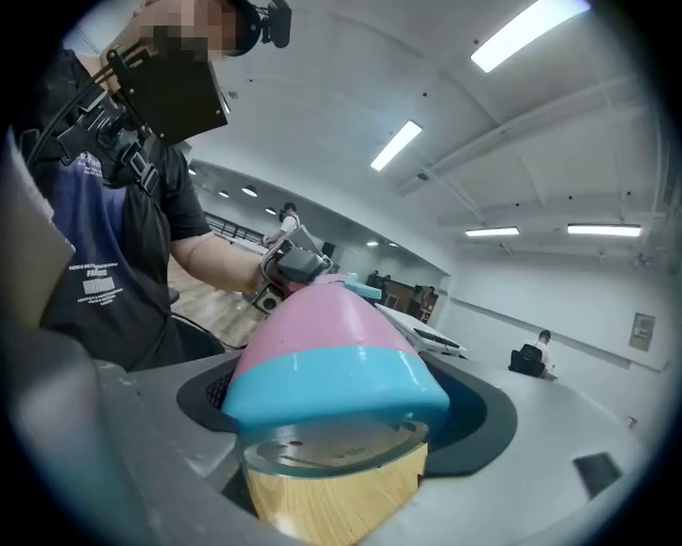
Less than 5 feet between the lens and pixel 358,127?
Answer:
No.
Depth check: is pixel 339,186 in front of pixel 423,221 from the camera's point of view?
Answer:
Yes.
Camera-to-pixel 360,191 range? Give it in feet. A rough figure will do. Leave out the unit.
Answer:
14
closest to cam between pixel 403,224 and pixel 427,190?
Answer:
pixel 427,190
Distance of pixel 470,219 from the lens? Give it in feet. A rough figure will do. Leave out the unit.
Answer:
12
How far does pixel 403,224 sit from pixel 423,221? Give it in feet. A rough figure will do. Leave out the unit.
Answer:
3
